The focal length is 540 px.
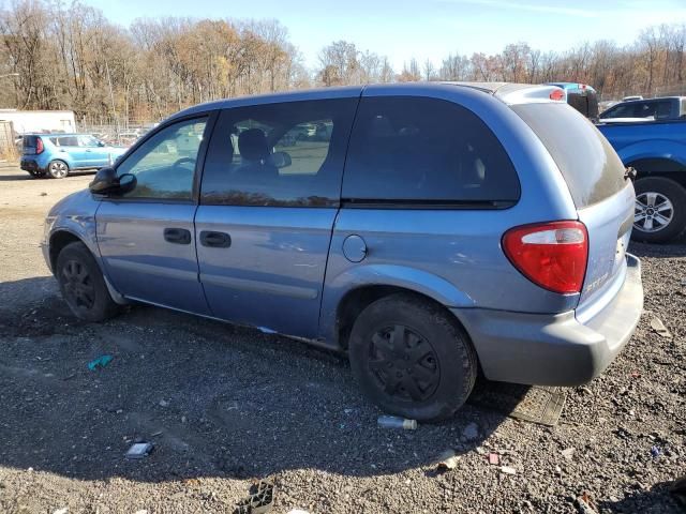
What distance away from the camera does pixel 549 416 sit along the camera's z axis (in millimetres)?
3115

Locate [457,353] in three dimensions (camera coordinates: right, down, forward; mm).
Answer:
(599, 509, 2848)

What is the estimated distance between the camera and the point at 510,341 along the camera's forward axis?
2.67 metres

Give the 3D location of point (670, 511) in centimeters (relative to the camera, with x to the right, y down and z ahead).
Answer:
(142, 110, 236)

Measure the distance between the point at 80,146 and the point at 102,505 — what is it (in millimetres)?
22411

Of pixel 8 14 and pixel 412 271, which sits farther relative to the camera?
pixel 8 14

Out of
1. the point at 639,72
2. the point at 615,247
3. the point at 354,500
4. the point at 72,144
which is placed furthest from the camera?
the point at 639,72

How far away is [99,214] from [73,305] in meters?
1.05

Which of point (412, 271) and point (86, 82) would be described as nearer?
point (412, 271)

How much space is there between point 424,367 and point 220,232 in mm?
1602

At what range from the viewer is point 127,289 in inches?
177

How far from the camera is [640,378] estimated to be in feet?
11.4

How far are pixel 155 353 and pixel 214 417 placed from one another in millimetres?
1143

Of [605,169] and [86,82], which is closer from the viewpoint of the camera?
[605,169]

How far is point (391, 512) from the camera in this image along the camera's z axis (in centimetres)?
246

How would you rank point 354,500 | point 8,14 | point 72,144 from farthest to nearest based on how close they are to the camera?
point 8,14
point 72,144
point 354,500

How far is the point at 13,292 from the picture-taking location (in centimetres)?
581

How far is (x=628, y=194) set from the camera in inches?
132

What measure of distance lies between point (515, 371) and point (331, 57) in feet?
269

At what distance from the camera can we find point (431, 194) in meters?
2.84

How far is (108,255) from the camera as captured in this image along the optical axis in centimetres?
444

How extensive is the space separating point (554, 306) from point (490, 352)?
1.35ft

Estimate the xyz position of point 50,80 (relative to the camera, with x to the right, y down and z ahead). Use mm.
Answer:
(-35349, -21339, 65688)
